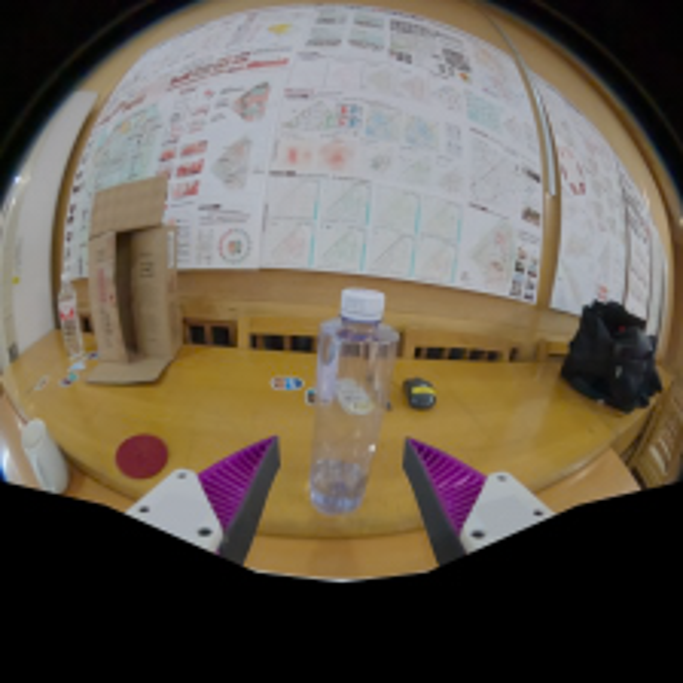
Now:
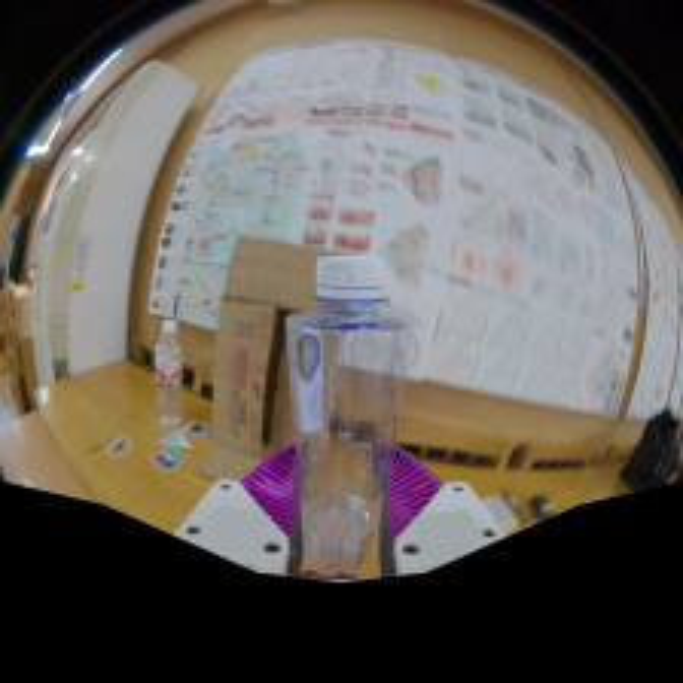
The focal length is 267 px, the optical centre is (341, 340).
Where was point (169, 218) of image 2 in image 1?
[71, 200]
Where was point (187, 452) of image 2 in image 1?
[81, 371]
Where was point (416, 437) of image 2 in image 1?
[268, 328]
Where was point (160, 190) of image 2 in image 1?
[67, 182]
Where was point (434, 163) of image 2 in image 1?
[263, 86]
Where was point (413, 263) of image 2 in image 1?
[238, 169]
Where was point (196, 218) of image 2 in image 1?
[89, 192]
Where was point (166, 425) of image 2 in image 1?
[72, 360]
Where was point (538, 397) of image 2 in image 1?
[400, 275]
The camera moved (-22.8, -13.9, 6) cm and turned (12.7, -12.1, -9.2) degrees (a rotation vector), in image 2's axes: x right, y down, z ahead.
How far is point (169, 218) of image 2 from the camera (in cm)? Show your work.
In image 1: (71, 200)
Lens distortion: too large to triangulate
Depth ~ 65.3 cm
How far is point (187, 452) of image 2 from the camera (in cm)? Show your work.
In image 1: (81, 371)
Lens distortion: too large to triangulate
Depth ~ 41.8 cm
